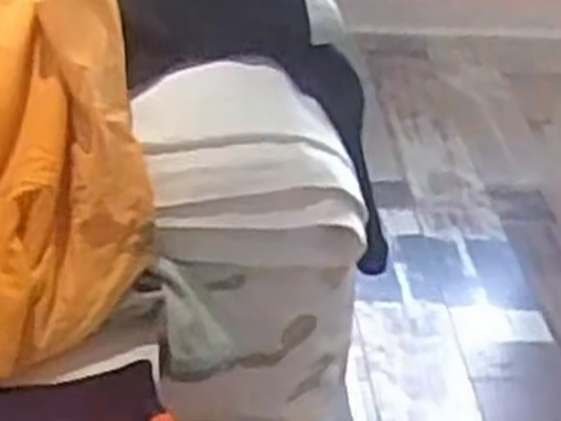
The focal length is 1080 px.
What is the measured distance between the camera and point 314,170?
2.628ft

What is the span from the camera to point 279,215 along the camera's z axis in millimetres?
789

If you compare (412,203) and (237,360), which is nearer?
(237,360)

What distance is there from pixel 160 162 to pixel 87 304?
0.120m

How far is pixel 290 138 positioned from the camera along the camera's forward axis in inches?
32.22

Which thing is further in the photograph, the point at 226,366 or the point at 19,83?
the point at 226,366

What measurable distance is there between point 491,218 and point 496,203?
0.254ft

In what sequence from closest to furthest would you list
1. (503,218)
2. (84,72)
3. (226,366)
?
(84,72) < (226,366) < (503,218)

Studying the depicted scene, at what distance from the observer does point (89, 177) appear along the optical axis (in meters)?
0.746

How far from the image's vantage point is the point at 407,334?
6.734ft

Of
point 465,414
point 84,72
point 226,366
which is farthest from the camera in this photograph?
point 465,414

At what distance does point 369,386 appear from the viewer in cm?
191.0

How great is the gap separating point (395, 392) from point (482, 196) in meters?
0.816

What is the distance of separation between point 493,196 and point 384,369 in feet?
2.539

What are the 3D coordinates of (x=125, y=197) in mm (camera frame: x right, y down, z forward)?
(-110, -9, 763)

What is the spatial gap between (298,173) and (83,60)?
0.581ft

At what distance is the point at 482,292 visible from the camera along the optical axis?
7.254 feet

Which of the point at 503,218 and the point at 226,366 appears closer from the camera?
the point at 226,366

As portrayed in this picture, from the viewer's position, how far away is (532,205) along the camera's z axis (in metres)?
2.572

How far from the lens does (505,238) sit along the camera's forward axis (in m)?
2.429

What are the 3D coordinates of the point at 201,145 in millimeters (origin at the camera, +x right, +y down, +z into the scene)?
(-58, -48, 800)

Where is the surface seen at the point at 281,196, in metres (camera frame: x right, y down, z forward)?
(0.000, -0.011, 0.788)

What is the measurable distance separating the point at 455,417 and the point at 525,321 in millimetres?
331
